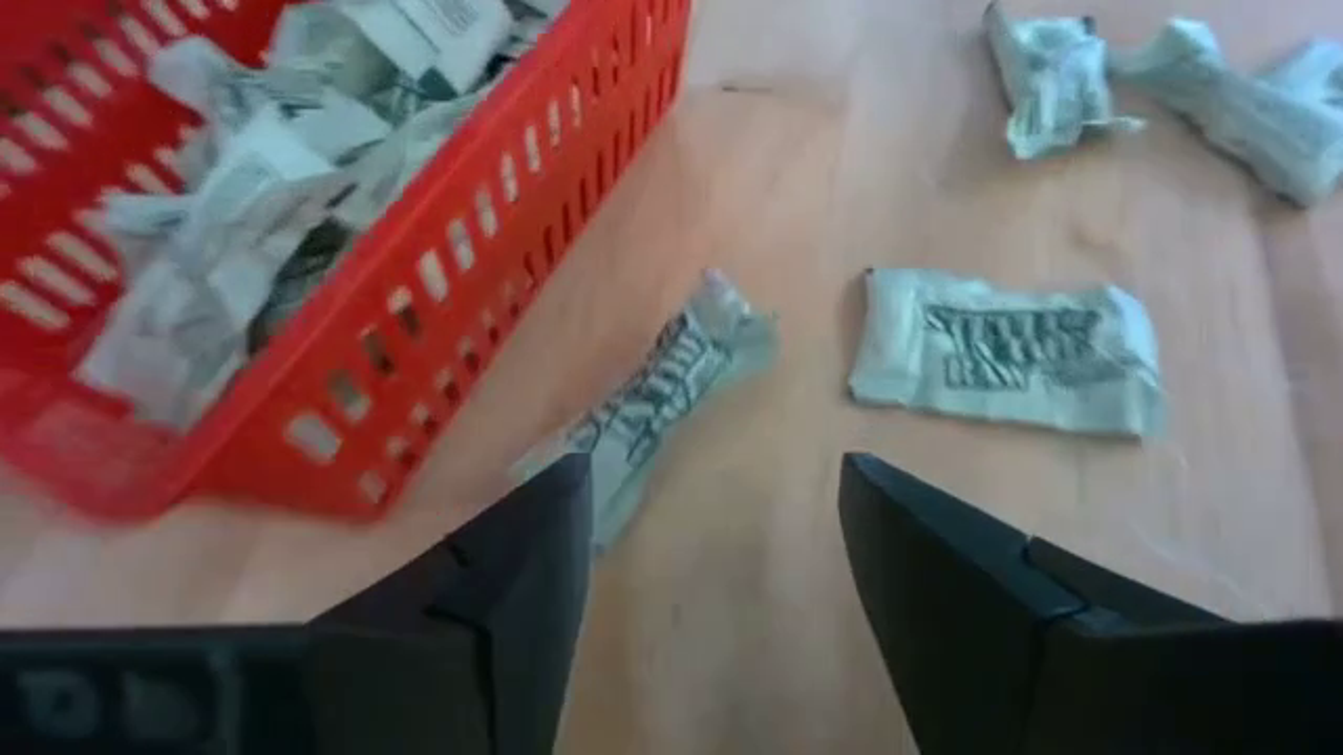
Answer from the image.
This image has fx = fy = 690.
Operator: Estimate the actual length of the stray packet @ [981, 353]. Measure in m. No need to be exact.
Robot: 0.05 meters
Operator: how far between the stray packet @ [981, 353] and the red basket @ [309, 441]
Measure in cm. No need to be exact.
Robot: 11 centimeters
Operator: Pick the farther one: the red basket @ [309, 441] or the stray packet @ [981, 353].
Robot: the stray packet
